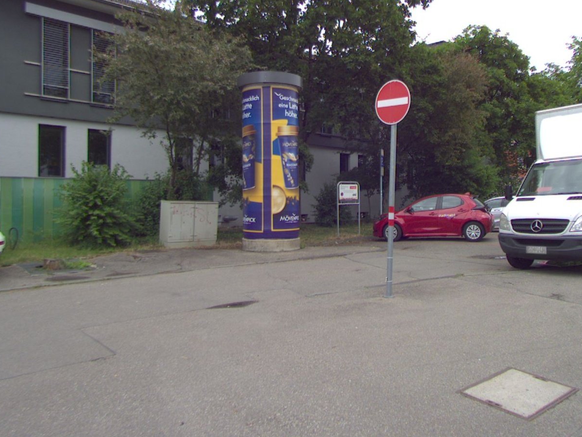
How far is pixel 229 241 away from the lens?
13.6 meters

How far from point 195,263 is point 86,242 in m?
3.52

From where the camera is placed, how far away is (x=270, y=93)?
1133 cm

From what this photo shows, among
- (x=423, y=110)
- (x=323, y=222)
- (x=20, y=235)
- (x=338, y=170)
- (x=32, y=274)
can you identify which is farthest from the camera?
(x=338, y=170)

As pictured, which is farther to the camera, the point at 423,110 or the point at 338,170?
the point at 338,170

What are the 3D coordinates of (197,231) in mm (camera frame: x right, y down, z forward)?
(-2459, 317, 13011)

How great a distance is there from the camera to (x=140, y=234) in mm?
13946

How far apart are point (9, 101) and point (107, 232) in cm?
622

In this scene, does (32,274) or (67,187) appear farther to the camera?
(67,187)

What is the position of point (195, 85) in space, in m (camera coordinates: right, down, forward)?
(-2.20, -2.96, 11.08)

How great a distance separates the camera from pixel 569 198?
8497mm

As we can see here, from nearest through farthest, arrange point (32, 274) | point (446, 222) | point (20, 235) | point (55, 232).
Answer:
point (32, 274) < point (20, 235) < point (55, 232) < point (446, 222)

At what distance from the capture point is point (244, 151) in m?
11.8

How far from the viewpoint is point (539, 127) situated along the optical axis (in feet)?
35.3

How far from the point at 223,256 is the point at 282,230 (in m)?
1.70

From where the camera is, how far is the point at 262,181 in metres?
11.5

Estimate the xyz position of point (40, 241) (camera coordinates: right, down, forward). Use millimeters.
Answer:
(-6337, 540, 12622)

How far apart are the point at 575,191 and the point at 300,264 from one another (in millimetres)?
5369

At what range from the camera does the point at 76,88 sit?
16044 mm

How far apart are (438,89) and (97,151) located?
14603mm

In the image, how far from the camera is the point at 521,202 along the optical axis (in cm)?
914

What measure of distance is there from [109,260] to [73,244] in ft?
7.46
